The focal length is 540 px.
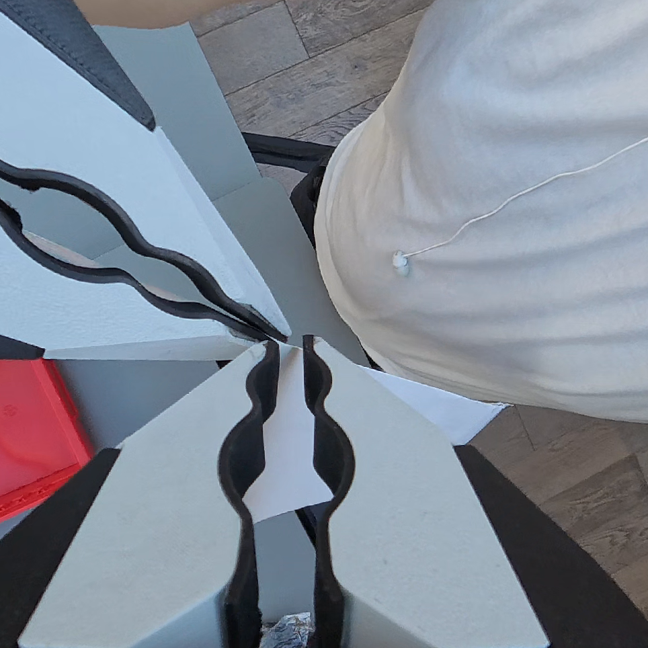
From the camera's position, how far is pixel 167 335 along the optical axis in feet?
0.44

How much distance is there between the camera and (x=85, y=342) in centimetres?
12.5

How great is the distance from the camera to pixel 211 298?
147mm

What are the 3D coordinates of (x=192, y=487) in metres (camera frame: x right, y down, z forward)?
(-0.022, 0.027, 0.084)

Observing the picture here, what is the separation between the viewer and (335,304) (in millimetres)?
670

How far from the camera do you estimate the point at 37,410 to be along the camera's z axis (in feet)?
2.08

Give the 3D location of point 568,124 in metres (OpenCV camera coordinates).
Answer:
(0.135, -0.109, 0.331)

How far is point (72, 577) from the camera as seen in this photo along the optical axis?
67 millimetres

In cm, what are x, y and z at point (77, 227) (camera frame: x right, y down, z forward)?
(-33.9, -12.6, 74.2)

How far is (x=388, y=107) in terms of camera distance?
1.609 feet

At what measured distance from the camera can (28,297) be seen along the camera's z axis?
0.390 ft

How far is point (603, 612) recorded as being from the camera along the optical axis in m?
0.07
